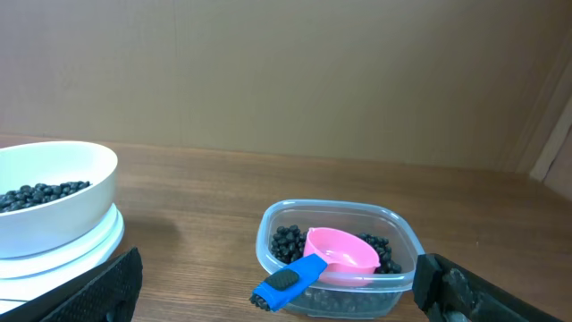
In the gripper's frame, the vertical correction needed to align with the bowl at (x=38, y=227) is 9.2 cm down.
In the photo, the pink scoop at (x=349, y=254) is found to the right of the gripper.
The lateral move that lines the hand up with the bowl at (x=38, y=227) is 22.2 cm left.
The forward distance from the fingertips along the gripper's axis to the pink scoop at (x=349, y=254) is 16.9 cm.
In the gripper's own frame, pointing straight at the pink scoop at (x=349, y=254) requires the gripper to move down.
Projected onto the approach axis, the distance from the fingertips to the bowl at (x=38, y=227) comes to 13.7 cm.
